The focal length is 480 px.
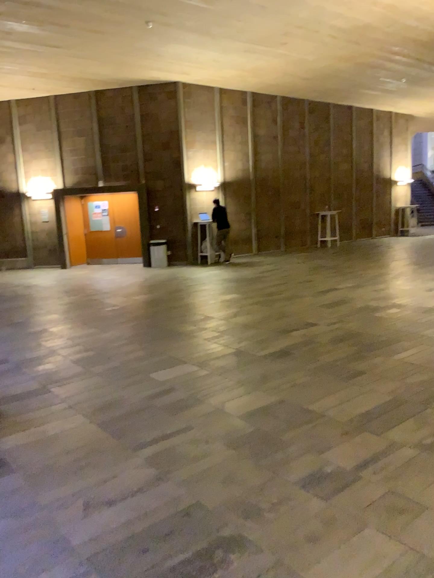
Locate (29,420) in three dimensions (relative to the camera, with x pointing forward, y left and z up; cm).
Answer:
(343, 133, -98)

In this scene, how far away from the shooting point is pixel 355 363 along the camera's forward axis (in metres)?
4.27

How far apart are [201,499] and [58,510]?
69 cm

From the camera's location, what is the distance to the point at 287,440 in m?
2.94

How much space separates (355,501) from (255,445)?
74 cm

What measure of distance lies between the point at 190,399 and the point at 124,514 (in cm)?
140

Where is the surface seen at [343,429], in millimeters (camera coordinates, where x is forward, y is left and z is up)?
(3047, -807, -927)

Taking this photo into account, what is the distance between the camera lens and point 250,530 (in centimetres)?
213

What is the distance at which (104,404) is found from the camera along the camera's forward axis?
3.65 meters

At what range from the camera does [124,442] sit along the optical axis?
302 cm

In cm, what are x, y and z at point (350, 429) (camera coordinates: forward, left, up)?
(304, -85, -92)

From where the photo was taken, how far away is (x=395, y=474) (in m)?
2.51

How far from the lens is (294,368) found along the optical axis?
424 cm

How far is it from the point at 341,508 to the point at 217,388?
5.60ft

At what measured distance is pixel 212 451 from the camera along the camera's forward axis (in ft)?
9.36

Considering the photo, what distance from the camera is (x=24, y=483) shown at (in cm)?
260
